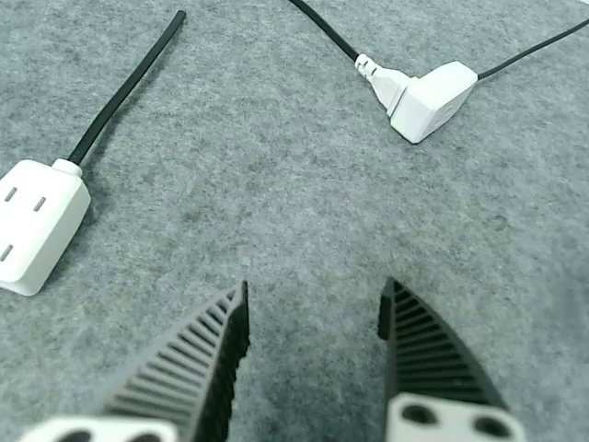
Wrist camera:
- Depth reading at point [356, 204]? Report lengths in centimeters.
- 18.7 cm
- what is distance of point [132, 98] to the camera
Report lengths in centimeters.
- 19.2 cm
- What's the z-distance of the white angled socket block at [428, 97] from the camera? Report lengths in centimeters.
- 19.3 cm
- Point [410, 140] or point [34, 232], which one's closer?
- Point [34, 232]
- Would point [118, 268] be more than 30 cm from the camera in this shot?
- No
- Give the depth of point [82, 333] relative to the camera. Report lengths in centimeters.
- 14.6 cm
